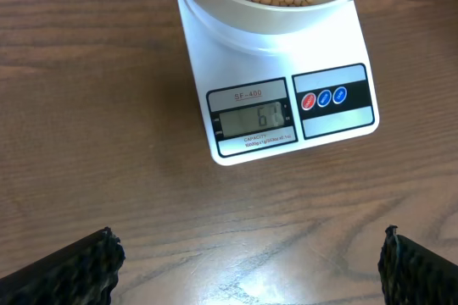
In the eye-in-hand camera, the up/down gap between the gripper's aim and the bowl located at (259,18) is 0.072 meters up.
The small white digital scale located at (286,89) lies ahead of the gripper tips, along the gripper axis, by 0.159 meters.
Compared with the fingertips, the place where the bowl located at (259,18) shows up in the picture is higher.
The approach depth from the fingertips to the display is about 0.143 meters.
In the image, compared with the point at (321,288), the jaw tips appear higher.
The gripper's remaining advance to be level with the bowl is 0.107 meters.
